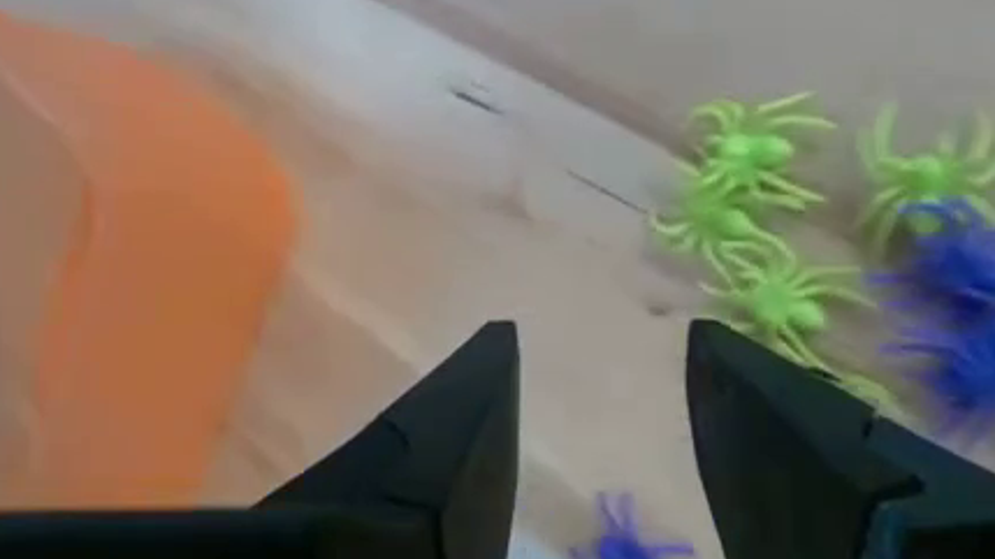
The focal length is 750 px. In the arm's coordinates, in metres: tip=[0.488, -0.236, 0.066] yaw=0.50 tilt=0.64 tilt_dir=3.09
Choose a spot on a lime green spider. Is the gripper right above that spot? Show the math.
Lime green spider: at (708, 226)
Spot straight below the gripper: (749, 298)
Gap right in the picture ~ -0.009 m
Gap up in the picture ~ 0.015 m
Picture right, in the arm's axes = (cos(yaw), sin(yaw)) = (cos(0.50), sin(0.50)) = (0.878, 0.479)
Picture up, in the arm's axes = (-sin(yaw), cos(yaw)) = (-0.479, 0.878)
Move = gap right * picture right + gap up * picture up = -0.009 * (0.878, 0.479) + 0.015 * (-0.479, 0.878) = (-0.015, 0.009) m
Target = tip + move = (0.488, -0.236) + (-0.015, 0.009) = (0.473, -0.227) m
Length of the move = sqrt((-0.015)**2 + 0.009**2) = 0.017 m
Lined up (within 0.02 m)? 0.017 < 0.02, so yes
